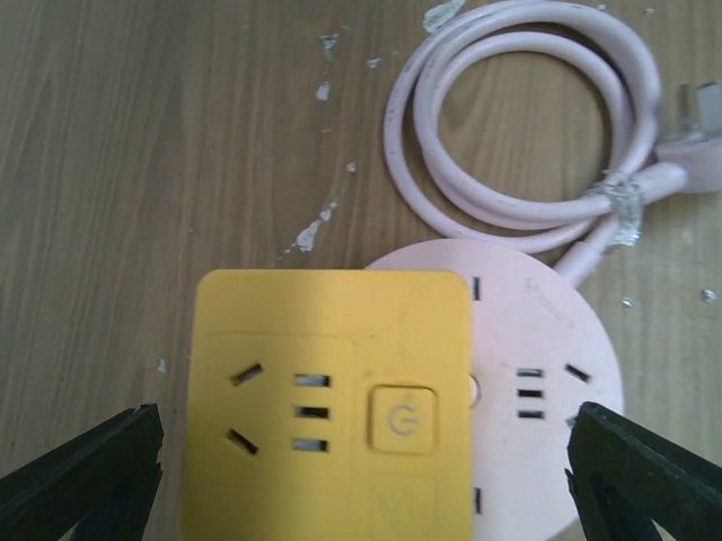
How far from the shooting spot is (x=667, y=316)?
0.529 feet

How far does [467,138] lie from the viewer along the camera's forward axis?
0.602 ft

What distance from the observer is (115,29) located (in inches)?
8.67

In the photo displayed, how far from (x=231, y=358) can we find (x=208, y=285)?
1.7cm

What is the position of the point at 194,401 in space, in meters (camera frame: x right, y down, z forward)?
(-0.034, 0.026, 0.092)

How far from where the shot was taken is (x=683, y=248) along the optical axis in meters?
0.16

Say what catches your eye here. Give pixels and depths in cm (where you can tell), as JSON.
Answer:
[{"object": "yellow plug", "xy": [327, 410], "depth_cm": 8.9}, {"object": "round pink socket", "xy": [543, 373], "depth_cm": 13.7}, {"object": "coiled cable", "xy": [507, 124]}]

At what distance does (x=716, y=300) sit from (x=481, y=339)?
0.308ft

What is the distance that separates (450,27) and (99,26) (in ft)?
0.57

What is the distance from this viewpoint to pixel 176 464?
0.18m

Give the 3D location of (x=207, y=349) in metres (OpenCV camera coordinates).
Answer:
(-0.032, 0.016, 0.093)

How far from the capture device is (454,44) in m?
0.18

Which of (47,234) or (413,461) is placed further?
(47,234)

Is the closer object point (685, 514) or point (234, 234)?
point (685, 514)

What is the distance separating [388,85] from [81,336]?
6.92 inches

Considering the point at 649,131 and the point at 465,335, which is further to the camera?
the point at 649,131

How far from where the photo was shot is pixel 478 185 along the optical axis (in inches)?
6.47

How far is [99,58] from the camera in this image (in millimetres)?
219
